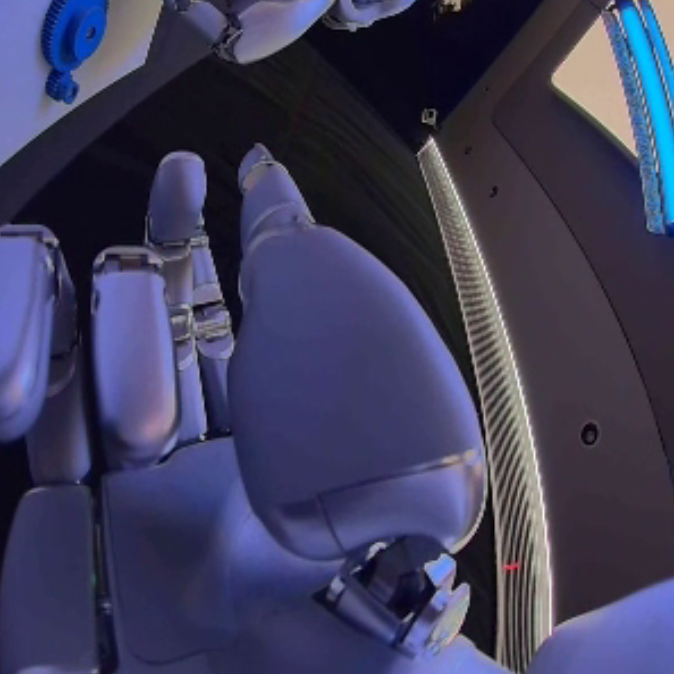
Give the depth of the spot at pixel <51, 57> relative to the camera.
Around 98mm.
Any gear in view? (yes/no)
Yes.
